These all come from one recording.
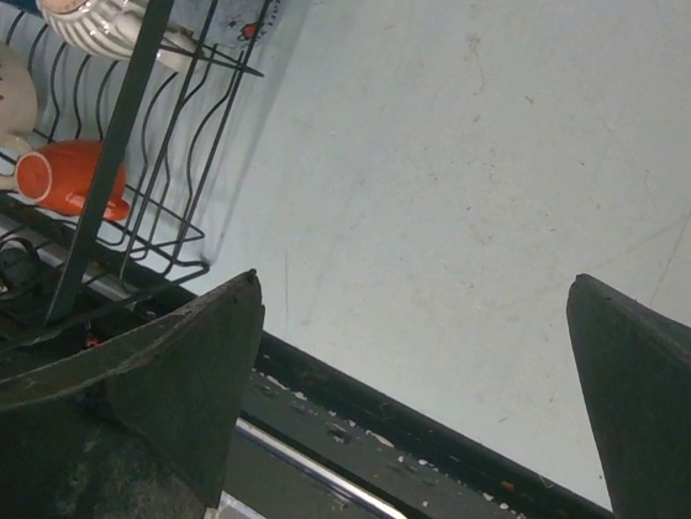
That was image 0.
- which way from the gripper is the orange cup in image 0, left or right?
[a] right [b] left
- [b]
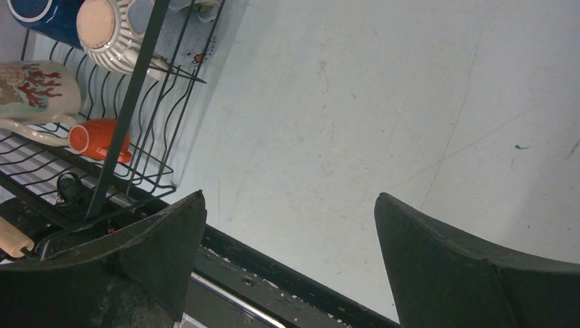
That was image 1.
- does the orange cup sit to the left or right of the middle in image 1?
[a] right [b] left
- [b]
